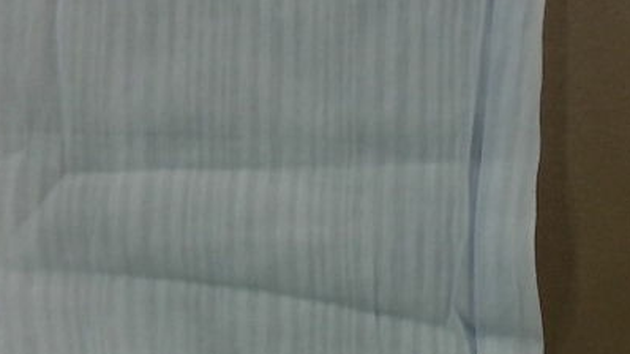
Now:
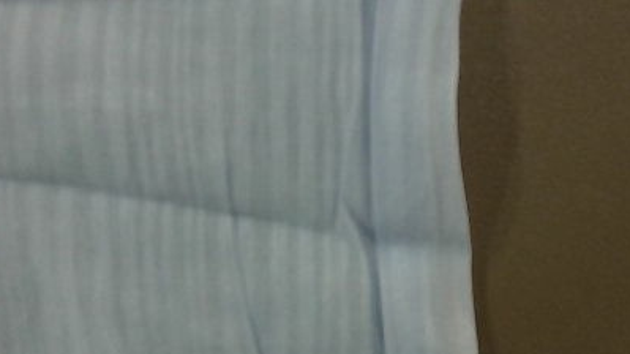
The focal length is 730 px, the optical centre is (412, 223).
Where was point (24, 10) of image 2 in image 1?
[245, 174]
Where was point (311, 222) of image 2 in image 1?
[430, 319]
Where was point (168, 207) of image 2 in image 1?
[332, 307]
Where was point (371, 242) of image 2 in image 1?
[472, 334]
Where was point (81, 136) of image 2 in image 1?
[277, 257]
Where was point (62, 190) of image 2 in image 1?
[262, 294]
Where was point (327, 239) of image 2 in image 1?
[441, 331]
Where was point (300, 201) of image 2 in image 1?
[423, 304]
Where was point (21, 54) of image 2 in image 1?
[241, 203]
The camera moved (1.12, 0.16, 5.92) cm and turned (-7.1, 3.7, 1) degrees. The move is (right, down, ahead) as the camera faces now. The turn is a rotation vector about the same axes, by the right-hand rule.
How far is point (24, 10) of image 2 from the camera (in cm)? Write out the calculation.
Same point in image 1: (245, 174)
Lens distortion: small
Without the rotation = (245, 174) rotated by (7.1, -3.7, -1) degrees = (190, 84)
Parallax in x = 190 - 24 = 166 px
Pixels from centre = 190 - 412 = -222 px
Depth = (focal length · move right - pixels from centre · move ahead) / parallax = (730 · 1.12 - (-222) · 5.92) / 166 = (817.6 - (-1314.24)) / 166 = 2131.84 / 166 = 12.8 cm
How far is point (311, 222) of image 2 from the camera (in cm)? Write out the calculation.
Same point in image 1: (430, 319)
Lens distortion: small
Without the rotation = (430, 319) rotated by (7.1, -3.7, -1) degrees = (384, 228)
Parallax in x = 384 - 311 = 73 px
Pixels from centre = 384 - 412 = -28 px
Depth = (focal length · move right - pixels from centre · move ahead) / parallax = (730 · 1.12 - (-28) · 5.92) / 73 = (817.6 - (-165.76)) / 73 = 983.36 / 73 = 13.5 cm
